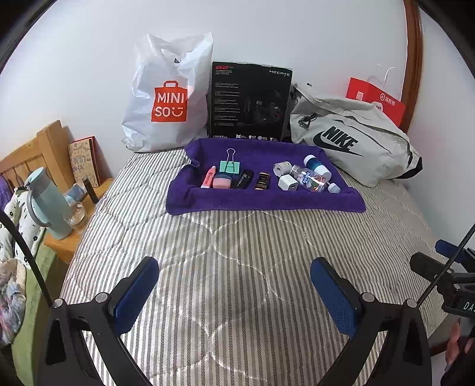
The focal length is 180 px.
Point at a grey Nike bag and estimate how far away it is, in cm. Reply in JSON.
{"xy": [353, 139], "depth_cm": 37.0}
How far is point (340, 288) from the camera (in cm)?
7.3
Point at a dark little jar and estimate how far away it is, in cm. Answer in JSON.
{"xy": [263, 181], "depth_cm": 35.6}
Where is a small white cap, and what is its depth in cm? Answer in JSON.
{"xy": [333, 188], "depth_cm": 34.7}
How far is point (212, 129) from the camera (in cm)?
48.2
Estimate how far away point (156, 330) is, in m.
0.17
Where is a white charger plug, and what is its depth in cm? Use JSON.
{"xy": [288, 183], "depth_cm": 33.5}
